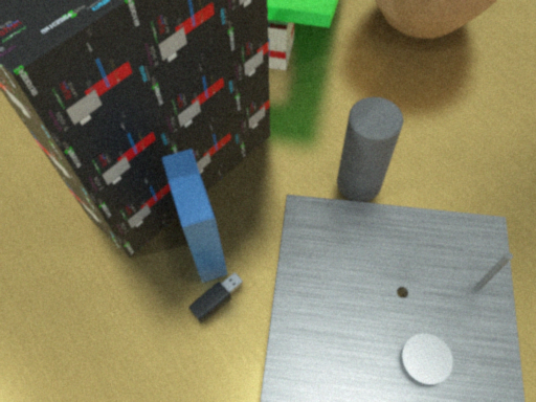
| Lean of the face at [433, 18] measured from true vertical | 23° |
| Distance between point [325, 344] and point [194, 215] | 11.5 cm |
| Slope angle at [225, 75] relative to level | 90° |
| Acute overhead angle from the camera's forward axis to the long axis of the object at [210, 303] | 50° |
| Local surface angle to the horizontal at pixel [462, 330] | 0° |
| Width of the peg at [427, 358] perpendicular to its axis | 2.9 cm |
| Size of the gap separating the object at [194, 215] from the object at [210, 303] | 0.4 cm |
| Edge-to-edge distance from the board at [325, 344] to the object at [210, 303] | 2.1 cm |
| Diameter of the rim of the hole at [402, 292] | 0.7 cm |
